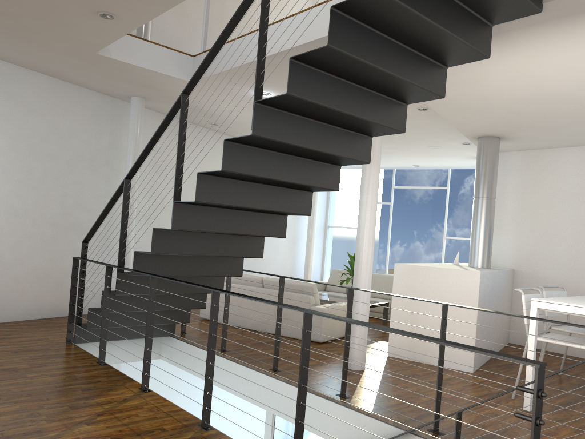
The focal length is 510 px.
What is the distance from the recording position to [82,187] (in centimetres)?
538

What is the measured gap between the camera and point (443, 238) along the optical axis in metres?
8.81

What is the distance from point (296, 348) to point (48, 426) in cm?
248

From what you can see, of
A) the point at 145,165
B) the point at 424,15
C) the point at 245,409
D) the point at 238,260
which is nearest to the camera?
the point at 424,15

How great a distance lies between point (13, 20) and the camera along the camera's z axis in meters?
3.64

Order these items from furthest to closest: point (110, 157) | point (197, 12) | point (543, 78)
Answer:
point (197, 12)
point (110, 157)
point (543, 78)

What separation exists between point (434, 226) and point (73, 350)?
6.58 meters

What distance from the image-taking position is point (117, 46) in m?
4.33

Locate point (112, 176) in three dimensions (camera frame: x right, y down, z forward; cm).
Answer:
(-202, -63, 569)

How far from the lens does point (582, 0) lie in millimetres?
2347

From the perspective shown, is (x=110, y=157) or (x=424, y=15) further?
(x=110, y=157)

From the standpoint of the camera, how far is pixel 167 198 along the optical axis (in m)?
6.40

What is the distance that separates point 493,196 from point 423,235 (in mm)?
3821

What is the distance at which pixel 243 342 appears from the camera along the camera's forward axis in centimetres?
468

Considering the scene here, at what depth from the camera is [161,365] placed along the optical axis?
641 centimetres

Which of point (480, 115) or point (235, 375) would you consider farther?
point (480, 115)

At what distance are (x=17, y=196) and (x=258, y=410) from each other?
5.18 meters

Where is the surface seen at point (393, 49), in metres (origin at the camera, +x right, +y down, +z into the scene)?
(0.49, -0.89, 2.45)

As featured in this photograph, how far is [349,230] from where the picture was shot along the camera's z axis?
32.0 feet

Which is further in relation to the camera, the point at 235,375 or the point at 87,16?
the point at 235,375

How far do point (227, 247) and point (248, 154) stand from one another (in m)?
1.01

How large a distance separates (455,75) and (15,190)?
13.2ft

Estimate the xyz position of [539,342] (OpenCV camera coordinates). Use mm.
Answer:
(2695, 1198, 5524)
